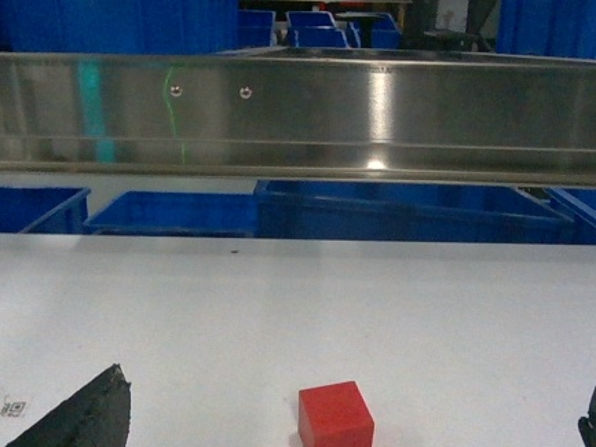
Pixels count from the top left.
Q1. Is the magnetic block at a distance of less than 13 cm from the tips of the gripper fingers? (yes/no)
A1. no

